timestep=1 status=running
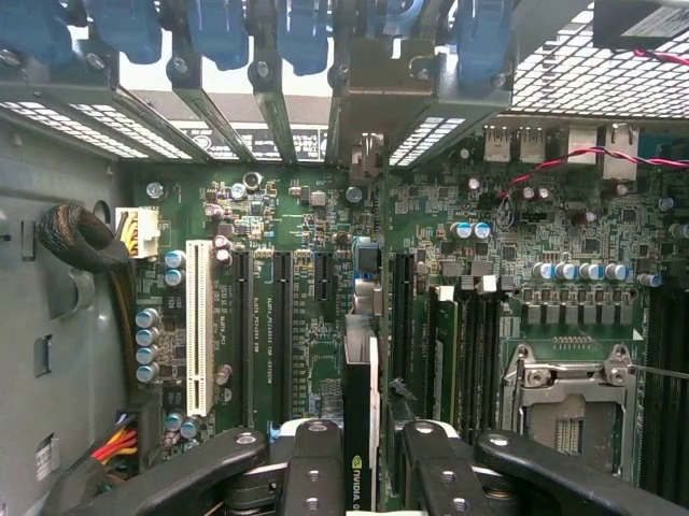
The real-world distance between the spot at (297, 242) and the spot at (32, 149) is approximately 4.5 inches.
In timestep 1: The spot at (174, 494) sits 3.1 inches from the camera.
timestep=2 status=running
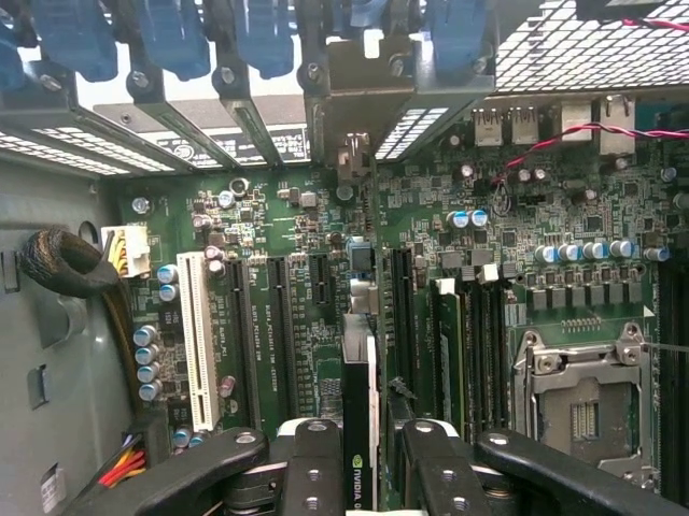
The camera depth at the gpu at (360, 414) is 5.2 inches.
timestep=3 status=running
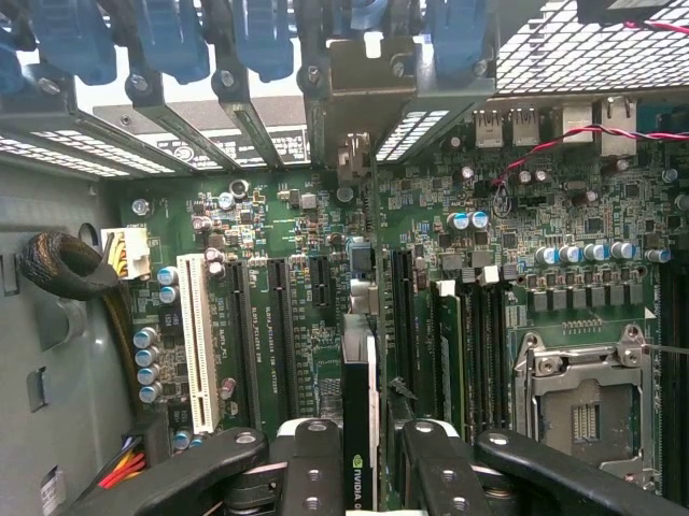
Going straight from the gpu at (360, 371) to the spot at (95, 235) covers 5.6 inches.
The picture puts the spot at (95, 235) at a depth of 7.7 inches.
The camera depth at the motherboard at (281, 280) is 8.3 inches.
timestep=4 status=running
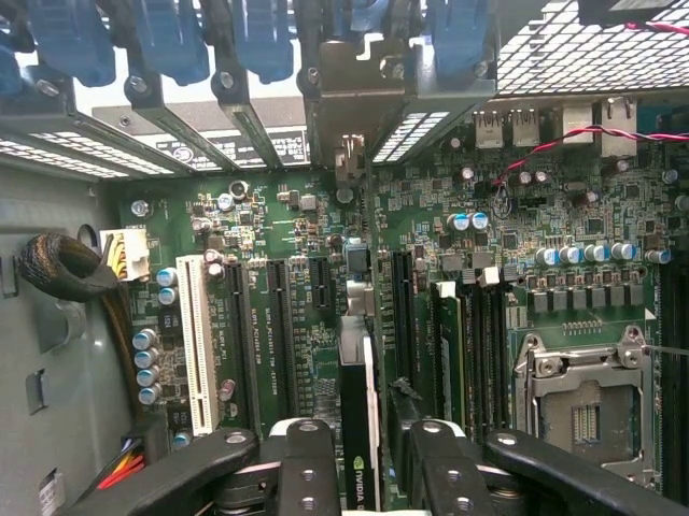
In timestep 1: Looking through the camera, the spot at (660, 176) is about 9.0 inches away.
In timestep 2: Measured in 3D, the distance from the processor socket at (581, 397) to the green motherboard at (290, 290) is 6.4 inches.
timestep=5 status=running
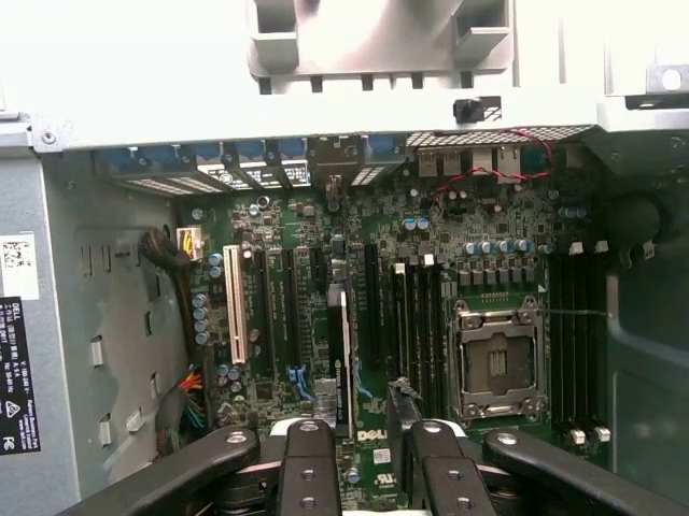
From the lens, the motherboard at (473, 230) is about 12.8 inches away.
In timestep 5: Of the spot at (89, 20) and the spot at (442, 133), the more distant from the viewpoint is the spot at (89, 20).
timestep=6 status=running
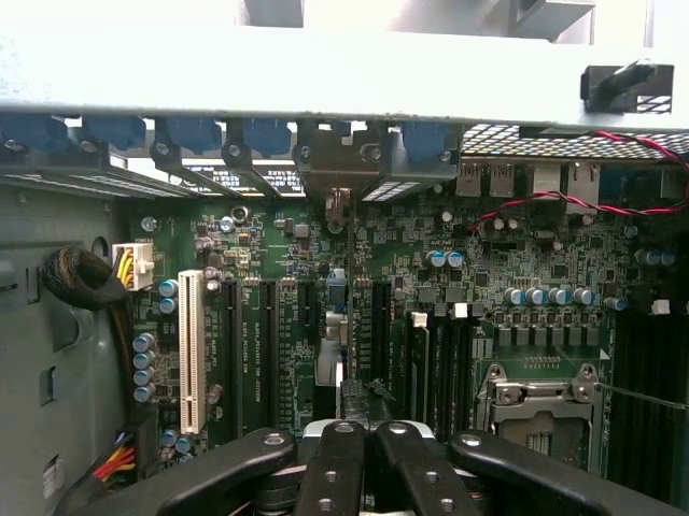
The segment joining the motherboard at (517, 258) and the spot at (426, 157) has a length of 5.6 inches.
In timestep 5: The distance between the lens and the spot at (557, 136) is 10.9 inches.
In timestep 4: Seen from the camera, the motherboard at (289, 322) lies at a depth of 8.4 inches.
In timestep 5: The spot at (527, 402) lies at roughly 13.1 inches from the camera.
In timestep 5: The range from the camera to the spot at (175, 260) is 10.2 inches.
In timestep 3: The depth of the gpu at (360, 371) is 5.3 inches.
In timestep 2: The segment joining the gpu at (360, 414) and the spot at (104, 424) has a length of 5.1 inches.
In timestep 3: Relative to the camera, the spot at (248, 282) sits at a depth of 8.3 inches.
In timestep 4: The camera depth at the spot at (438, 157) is 8.3 inches.
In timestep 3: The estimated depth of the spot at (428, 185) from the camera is 8.4 inches.
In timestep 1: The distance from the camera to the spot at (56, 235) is 5.8 inches.
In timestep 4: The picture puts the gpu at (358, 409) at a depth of 5.5 inches.
